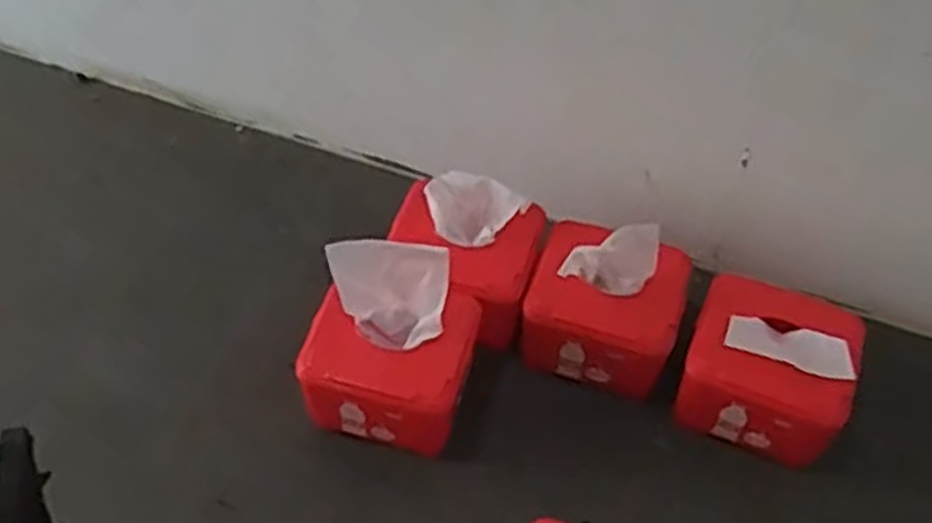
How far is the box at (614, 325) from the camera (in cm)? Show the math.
Edges: (528, 287), (678, 331)
True span ≈ 13.3 cm
Span in the image = √((678 - 528)² + (331 - 287)²) = 156 px
Focal length ≈ 890 px
Distance = focal length · true span / span in the image = 890 · 13.3 / 156 = 75.9 cm
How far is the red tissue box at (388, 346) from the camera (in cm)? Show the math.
Edges: (412, 242), (362, 438)
True span ≈ 16.5 cm
Span in the image = √((412 - 362)² + (438 - 242)²) = 202 px
Distance = focal length · true span / span in the image = 890 · 16.5 / 202 = 72.7 cm
